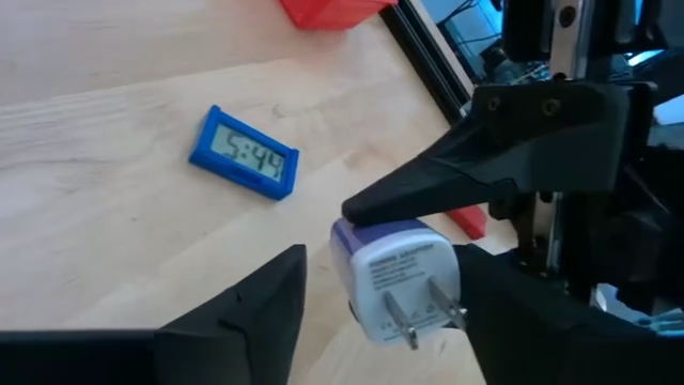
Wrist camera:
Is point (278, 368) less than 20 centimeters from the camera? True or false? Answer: True
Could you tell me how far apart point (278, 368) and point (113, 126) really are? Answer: 15.8 centimeters
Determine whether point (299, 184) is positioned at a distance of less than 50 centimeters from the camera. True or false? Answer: True
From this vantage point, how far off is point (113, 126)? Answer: 17.4 centimeters
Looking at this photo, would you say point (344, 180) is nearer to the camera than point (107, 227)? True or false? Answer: False
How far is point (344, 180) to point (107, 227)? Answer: 16.3 centimeters
